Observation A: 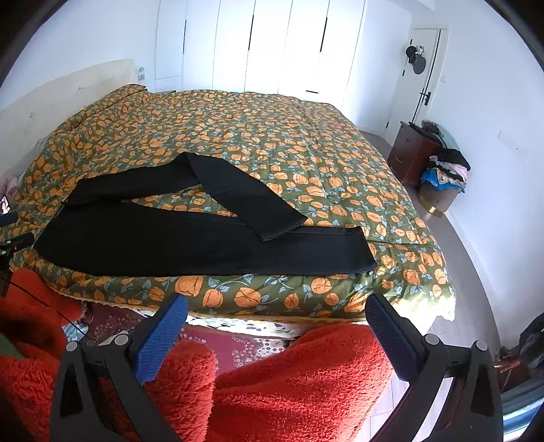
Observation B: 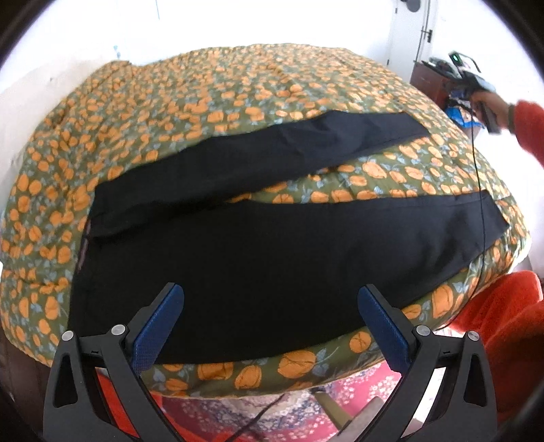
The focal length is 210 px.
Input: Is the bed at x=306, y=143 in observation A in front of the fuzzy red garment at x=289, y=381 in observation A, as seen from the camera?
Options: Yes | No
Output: No
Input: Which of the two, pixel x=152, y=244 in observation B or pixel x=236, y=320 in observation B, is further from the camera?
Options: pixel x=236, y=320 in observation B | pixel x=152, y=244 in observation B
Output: pixel x=152, y=244 in observation B
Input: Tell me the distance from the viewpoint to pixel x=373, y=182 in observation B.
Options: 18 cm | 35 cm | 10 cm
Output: 35 cm
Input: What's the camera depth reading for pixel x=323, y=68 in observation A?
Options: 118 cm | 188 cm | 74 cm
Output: 188 cm
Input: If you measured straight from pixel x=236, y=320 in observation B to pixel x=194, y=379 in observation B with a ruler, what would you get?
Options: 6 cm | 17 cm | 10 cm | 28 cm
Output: 10 cm
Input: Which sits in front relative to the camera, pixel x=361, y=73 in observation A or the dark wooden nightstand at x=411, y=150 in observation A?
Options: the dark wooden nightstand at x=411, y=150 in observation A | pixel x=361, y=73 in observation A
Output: the dark wooden nightstand at x=411, y=150 in observation A
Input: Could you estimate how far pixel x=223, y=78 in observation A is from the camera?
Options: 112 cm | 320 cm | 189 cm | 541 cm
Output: 189 cm
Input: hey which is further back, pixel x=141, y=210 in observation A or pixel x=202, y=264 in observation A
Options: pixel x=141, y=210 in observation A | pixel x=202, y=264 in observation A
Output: pixel x=141, y=210 in observation A
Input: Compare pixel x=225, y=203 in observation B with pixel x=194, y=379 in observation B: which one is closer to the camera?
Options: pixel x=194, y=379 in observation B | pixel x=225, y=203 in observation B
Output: pixel x=194, y=379 in observation B
